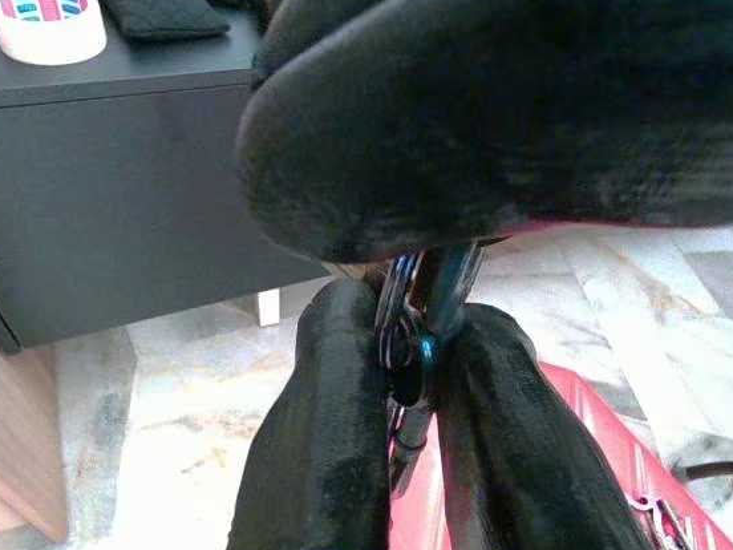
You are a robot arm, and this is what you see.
Q: How far away from the viewer does the point at column 90, row 387 sit? In centimeters, please. Answer in a sentence.
A: The distance between the lens and the point at column 90, row 387 is 89.2 centimeters.
Q: which one closer to camera, the point at column 121, row 411 or the point at column 409, row 427? Answer in a sentence.
A: From the camera's viewpoint, the closer of the point at column 121, row 411 and the point at column 409, row 427 is the point at column 409, row 427.
Q: how far apart the point at column 260, row 310 and the point at column 409, row 427
In centimeters, please. Answer in a sentence.
A: The point at column 409, row 427 lies at a distance from the point at column 260, row 310 of about 90.9 centimeters.
Q: Guess how far the point at column 260, row 310 is from the lens. In centimeters, please. Answer in a sentence.
A: The camera sees the point at column 260, row 310 at a depth of 97.3 centimeters.
Q: how far away is the point at column 725, row 282 from the camera in this shot
In centimeters, please. Answer in a sentence.
A: The camera sees the point at column 725, row 282 at a depth of 125.8 centimeters.
Q: Estimate depth: the point at column 51, row 363. In centimeters, please. Answer in a sentence.
A: In this image, the depth of the point at column 51, row 363 is roughly 86.8 centimeters.
